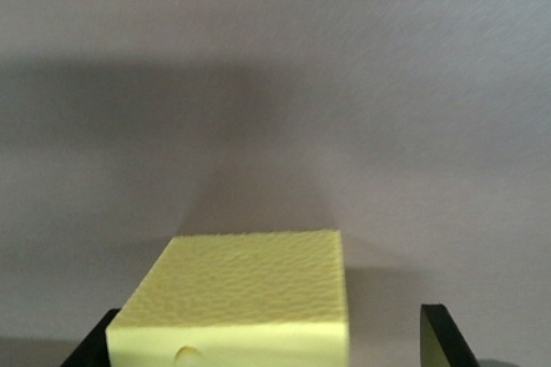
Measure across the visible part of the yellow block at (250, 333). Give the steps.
Physical size ≈ 5.8 cm
Opposite edges: (106, 333), (347, 333)
Size in the image = 347 - 106 = 241 px
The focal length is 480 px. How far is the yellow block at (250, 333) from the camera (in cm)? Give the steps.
Depth = focal length · physical size / size in the image = 480 · 5.8 / 241 = 11.6 cm
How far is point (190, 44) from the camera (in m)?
0.162
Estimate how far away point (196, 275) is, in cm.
14.3
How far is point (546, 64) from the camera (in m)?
0.161
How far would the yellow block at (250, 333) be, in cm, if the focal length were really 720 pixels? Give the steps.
Depth = focal length · physical size / size in the image = 720 · 5.8 / 241 = 17.3 cm
